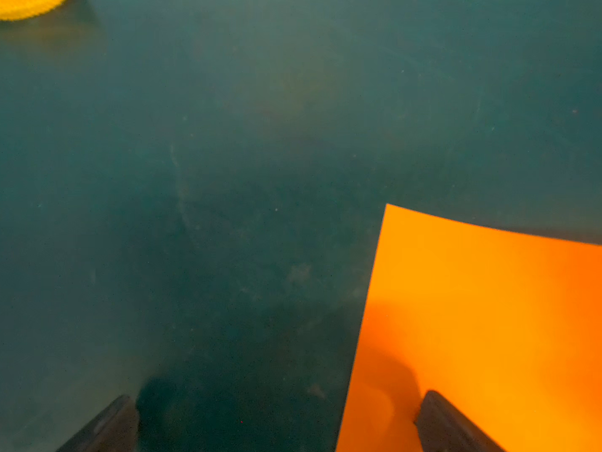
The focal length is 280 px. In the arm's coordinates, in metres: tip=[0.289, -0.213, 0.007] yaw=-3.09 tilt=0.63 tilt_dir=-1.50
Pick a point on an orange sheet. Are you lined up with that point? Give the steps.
Orange sheet: pixel (542, 329)
Spot straight below the gripper: (276, 397)
Offset right in the picture ≈ 0.092 m
Offset up in the picture ≈ 0.020 m
Picture right, in the arm's axes = (cos(yaw), sin(yaw)) = (cos(-3.09), sin(-3.09)) = (-0.999, -0.052)
Picture up, in the arm's axes = (-sin(yaw), cos(yaw)) = (0.052, -0.999)
Move = offset right * picture right + offset up * picture up = 0.092 * (-0.999, -0.052) + 0.020 * (0.052, -0.999) = (-0.091, -0.025) m
Target = tip + move = (0.289, -0.213) + (-0.091, -0.025) = (0.198, -0.238) m
Distance to move = sqrt((-0.091)^2 + (-0.025)^2) = 0.094 m
Lined up (within 0.02 m)? 0.094 >= 0.02, so no
